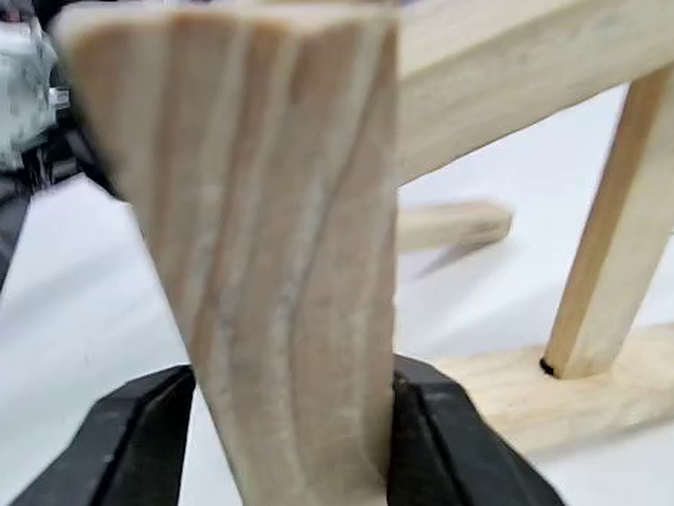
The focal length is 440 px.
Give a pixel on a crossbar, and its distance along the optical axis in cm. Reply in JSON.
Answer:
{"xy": [559, 43], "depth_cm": 10.5}

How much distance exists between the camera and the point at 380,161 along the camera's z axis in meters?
0.065

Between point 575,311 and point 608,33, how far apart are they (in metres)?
0.106

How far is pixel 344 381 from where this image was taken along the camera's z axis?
0.235ft

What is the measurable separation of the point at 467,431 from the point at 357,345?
0.82 inches

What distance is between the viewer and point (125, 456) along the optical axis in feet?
0.187

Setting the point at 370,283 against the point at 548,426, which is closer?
the point at 370,283

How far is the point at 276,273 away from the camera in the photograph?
2.56 inches

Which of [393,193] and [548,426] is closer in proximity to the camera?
[393,193]

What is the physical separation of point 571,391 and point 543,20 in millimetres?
154

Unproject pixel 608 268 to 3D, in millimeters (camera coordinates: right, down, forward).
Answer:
(94, 6, 165)

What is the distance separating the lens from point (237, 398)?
0.223ft

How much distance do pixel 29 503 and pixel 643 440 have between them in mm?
229

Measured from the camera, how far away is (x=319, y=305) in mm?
68

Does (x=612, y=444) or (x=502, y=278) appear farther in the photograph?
(x=502, y=278)

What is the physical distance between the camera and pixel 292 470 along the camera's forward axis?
0.074m

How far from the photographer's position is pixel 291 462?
0.074m

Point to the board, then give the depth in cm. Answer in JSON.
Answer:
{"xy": [256, 258], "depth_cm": 6.4}

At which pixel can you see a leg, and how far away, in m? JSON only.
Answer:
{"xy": [631, 214], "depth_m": 0.153}

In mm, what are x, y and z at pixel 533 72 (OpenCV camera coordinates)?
(41, -37, 106)
